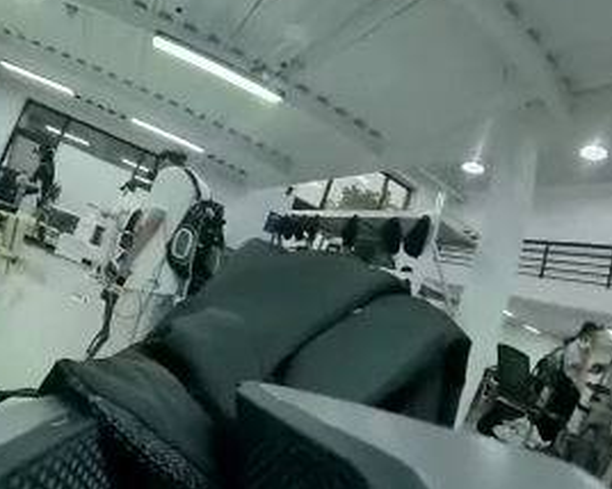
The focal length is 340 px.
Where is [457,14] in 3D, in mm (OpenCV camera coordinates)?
(1011, -1337, 1909)

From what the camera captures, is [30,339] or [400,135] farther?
[400,135]

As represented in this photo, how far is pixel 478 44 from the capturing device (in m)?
2.102

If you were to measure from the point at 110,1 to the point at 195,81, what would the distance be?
1.410 metres

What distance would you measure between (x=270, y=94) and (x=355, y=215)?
122.6 centimetres

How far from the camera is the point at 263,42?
8.790 ft

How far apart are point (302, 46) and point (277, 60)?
1.172 feet

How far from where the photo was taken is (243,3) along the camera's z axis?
222.4cm

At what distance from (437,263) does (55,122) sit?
490.4cm

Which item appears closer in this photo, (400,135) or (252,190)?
(400,135)

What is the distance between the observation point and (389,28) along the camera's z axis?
2.199 meters

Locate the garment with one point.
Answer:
(307,323)

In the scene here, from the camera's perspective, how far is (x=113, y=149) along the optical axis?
14.045 feet

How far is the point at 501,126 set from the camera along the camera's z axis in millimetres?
2685

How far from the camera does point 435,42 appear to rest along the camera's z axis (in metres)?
2.211

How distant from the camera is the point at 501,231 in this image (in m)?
2.482

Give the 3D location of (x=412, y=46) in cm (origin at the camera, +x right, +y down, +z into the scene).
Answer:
(82.4, -135.9, 232.3)
